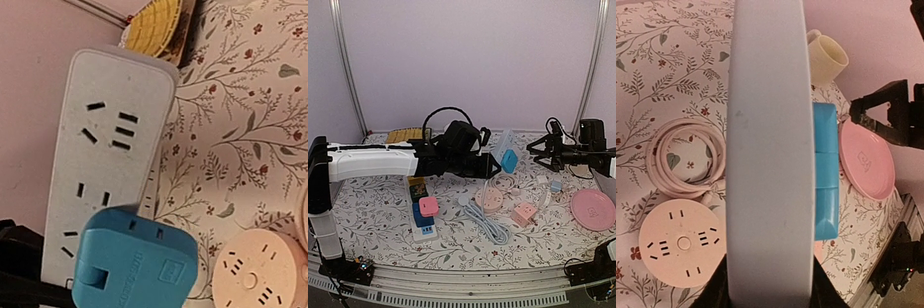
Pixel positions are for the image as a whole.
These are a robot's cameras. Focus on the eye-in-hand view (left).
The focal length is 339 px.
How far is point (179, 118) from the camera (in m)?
0.518
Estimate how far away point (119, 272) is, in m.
0.149
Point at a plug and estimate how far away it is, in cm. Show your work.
Position in the image: (134, 272)
Edge pixels: (78, 250), (191, 288)
Size in the image = √((191 - 78)² + (288 - 250)²) = 119 px
Actual size ≈ 5.4 cm
Distance = focal length · actual size / size in the image = 339 · 5.4 / 119 = 15.4 cm
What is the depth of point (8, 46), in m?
0.763
